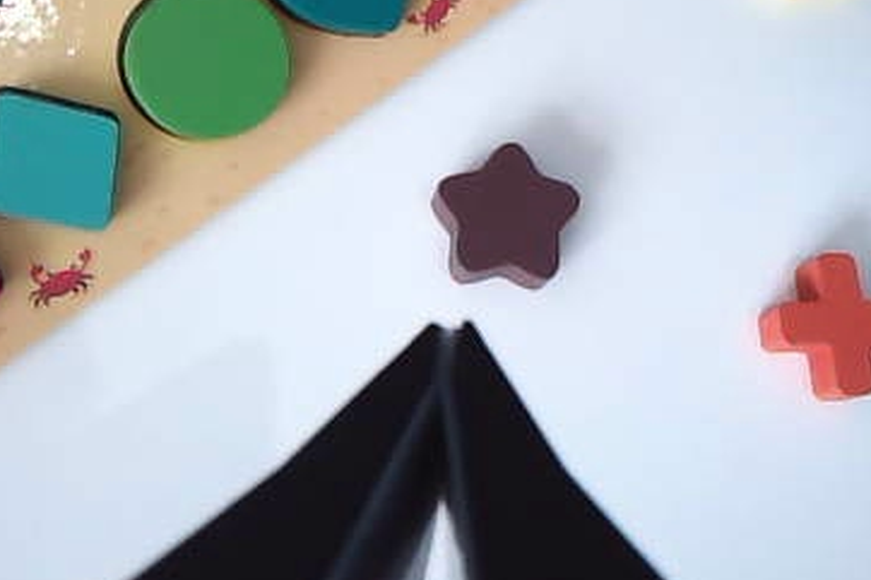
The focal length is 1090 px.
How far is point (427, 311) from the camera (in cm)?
25.7
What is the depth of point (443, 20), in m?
0.27
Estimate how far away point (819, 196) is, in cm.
28.5
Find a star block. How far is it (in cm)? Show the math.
Pixel: (501, 210)
Edge pixels: (480, 278), (523, 150)
Span in the image = √((523 - 480)² + (278 - 150)²) = 135 px
True span ≈ 3.3 cm
Distance from the camera = focal length × true span / span in the image = 1090 × 3.3 / 135 = 26.6 cm
